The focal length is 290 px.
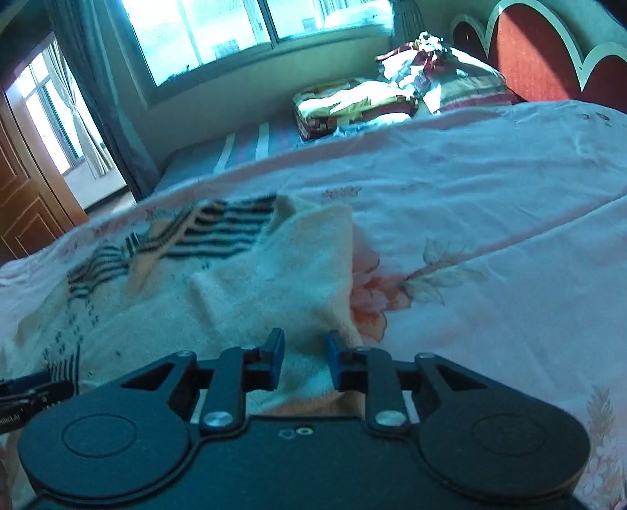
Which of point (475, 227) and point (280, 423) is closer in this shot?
point (280, 423)

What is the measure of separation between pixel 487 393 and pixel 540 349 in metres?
0.115

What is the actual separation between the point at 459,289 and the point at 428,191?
0.118 meters

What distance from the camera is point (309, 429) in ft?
0.187

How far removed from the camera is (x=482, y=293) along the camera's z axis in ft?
0.551

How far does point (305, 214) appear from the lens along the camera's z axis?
23.0 cm

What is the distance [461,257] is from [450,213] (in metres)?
0.053

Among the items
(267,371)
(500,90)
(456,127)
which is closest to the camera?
(267,371)

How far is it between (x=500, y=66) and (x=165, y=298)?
170.7 cm

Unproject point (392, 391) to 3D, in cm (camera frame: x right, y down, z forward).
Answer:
(2.3, 3.2, 6.9)

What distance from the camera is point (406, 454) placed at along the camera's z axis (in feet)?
0.153

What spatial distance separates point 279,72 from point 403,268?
1689 millimetres

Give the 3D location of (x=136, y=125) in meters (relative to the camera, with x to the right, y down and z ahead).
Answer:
(-1.069, -0.904, 1.464)

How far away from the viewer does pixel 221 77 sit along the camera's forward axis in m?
1.402

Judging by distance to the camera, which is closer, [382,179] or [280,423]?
[280,423]

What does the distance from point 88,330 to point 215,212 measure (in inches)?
7.50

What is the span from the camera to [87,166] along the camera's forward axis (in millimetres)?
2809

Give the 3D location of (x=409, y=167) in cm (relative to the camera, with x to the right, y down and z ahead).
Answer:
(11.3, -11.0, 29.2)

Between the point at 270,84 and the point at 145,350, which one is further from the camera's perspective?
the point at 270,84

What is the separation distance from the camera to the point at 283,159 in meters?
0.357

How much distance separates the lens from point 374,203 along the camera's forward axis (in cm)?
26.0

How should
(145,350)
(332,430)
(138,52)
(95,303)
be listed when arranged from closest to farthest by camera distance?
1. (332,430)
2. (145,350)
3. (95,303)
4. (138,52)

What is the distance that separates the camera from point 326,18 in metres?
1.326
